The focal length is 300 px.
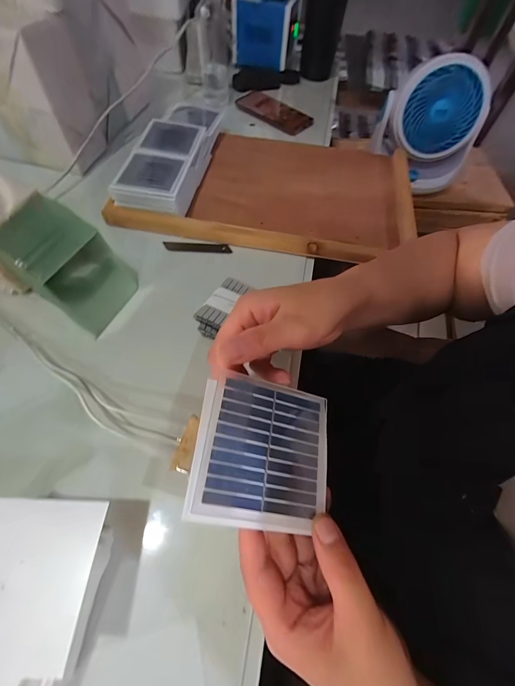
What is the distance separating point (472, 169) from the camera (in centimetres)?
95.4

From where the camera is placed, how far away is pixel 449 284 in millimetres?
315

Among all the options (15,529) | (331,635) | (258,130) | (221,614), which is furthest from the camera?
(258,130)

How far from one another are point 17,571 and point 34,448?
126mm

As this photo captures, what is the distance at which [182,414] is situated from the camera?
33.7cm

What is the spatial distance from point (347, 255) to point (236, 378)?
317 millimetres

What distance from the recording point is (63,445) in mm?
312

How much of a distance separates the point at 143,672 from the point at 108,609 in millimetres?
53

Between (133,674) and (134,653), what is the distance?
0.012 meters

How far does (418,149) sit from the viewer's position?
0.714 m

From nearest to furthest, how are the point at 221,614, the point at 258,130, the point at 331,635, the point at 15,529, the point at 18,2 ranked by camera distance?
the point at 331,635 → the point at 15,529 → the point at 221,614 → the point at 18,2 → the point at 258,130

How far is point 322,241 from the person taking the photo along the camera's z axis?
45.0 centimetres

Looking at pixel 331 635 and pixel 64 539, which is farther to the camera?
pixel 64 539

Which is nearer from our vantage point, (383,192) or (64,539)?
(64,539)

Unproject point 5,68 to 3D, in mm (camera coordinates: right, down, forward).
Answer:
(-341, -371, 410)

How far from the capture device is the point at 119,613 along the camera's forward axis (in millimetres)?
254

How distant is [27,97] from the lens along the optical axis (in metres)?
0.436

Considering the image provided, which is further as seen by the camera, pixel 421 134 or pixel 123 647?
pixel 421 134

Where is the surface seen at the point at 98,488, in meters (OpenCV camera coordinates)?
(-0.156, 0.143, 0.299)

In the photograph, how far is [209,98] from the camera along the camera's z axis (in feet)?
2.182

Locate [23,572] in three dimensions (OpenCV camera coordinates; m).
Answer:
(-0.162, 0.159, 0.209)

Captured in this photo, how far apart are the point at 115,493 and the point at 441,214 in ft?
3.279

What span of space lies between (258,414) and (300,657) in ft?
0.440
